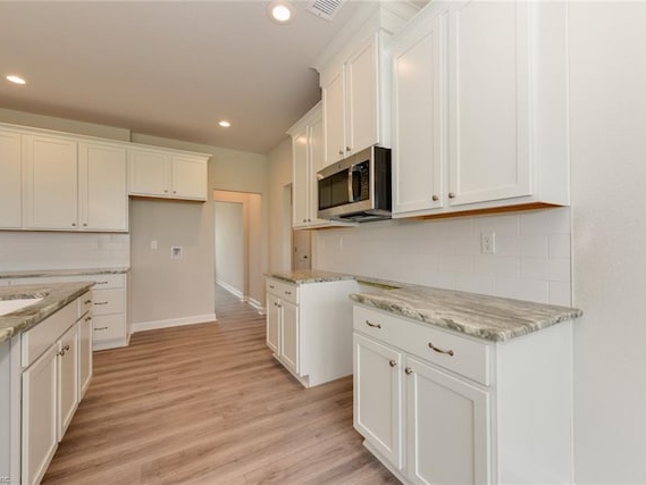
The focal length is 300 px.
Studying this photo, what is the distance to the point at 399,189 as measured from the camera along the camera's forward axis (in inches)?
72.3

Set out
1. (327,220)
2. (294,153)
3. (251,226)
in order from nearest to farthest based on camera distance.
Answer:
1. (327,220)
2. (294,153)
3. (251,226)

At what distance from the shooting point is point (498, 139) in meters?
1.31

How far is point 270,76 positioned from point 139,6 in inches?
42.0

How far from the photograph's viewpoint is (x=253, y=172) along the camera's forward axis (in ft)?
16.5

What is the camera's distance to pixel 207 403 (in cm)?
222

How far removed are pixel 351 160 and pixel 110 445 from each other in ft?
7.58

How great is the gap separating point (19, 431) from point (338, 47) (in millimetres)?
2796

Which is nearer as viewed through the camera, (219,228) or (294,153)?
(294,153)

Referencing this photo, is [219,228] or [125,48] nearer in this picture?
[125,48]

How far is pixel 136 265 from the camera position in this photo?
4.17 m

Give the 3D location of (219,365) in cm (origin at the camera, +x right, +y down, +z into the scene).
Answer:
(-99, 119, 290)

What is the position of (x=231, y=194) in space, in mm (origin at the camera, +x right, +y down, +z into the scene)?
(-1829, -957, 6002)

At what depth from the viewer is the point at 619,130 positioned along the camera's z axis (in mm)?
1178

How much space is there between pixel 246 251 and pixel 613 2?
5.70 meters

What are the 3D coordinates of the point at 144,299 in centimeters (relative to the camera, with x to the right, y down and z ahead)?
(-246, 79, 420)

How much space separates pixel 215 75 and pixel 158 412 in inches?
110

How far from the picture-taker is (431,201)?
5.31 ft

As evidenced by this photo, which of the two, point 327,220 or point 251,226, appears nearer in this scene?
point 327,220

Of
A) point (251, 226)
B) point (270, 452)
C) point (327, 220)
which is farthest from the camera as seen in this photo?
point (251, 226)

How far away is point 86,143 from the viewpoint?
3514 mm

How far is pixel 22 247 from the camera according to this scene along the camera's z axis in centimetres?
349

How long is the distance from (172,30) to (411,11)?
5.53 ft
